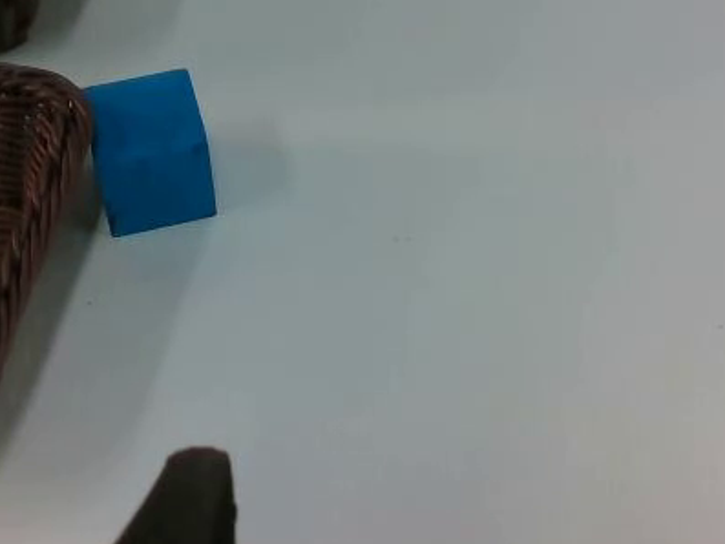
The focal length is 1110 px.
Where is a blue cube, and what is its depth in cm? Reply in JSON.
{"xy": [152, 165], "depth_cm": 47.2}
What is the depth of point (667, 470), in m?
0.417
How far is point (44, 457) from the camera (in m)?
0.432
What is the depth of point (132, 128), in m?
0.476
